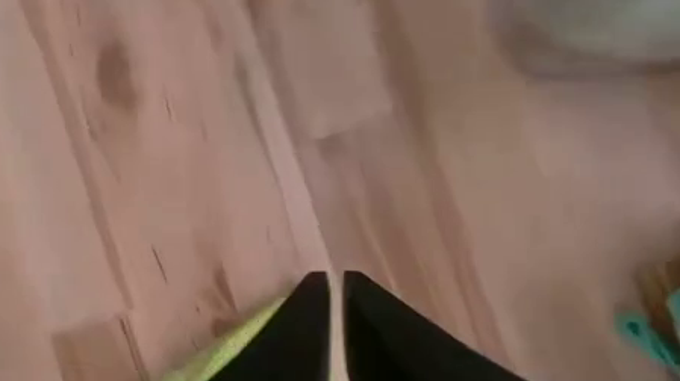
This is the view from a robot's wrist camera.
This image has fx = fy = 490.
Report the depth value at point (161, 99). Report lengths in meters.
about 0.208 meters
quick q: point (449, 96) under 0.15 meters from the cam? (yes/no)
no
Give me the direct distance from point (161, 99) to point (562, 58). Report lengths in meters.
about 0.163 meters
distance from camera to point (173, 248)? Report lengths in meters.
about 0.203 meters
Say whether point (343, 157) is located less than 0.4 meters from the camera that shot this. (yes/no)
yes
